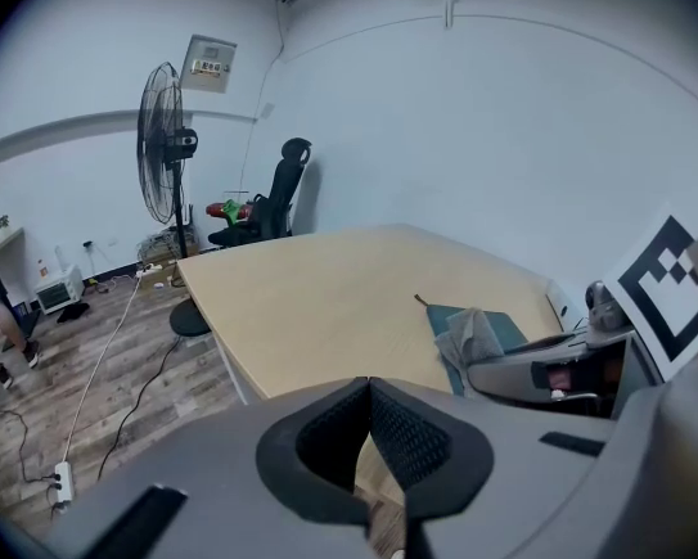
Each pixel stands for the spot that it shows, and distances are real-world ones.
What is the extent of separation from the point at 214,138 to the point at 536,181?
243.0 cm

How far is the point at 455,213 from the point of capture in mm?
882

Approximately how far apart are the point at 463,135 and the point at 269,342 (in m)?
1.15

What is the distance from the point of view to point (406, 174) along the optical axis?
0.99 metres

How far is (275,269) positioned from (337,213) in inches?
44.97

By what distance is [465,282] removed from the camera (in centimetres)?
42.0

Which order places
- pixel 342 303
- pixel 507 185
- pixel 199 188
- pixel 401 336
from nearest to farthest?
pixel 401 336, pixel 342 303, pixel 507 185, pixel 199 188

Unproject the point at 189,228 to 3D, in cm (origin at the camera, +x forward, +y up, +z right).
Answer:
(156.5, 48.5, -152.3)

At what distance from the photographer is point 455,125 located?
74.5 cm

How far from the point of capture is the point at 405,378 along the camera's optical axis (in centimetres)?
17.7

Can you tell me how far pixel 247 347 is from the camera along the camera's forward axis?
0.606 feet

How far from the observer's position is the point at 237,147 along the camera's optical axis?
1.59m

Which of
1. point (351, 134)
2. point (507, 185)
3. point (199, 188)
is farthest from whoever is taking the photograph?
point (199, 188)

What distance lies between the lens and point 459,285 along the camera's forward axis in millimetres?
394

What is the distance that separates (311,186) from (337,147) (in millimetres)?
378

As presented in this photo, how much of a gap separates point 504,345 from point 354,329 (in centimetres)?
20.5

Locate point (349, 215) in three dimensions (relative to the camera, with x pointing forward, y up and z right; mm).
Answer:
(1323, 449, -3)

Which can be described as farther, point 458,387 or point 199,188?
point 199,188

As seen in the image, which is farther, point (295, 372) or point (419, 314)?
point (419, 314)

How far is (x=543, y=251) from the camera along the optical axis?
64.9 centimetres

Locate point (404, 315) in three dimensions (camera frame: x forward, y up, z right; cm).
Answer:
(27.4, -5.3, 8.0)

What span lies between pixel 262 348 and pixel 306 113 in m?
1.81

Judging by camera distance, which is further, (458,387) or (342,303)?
(342,303)
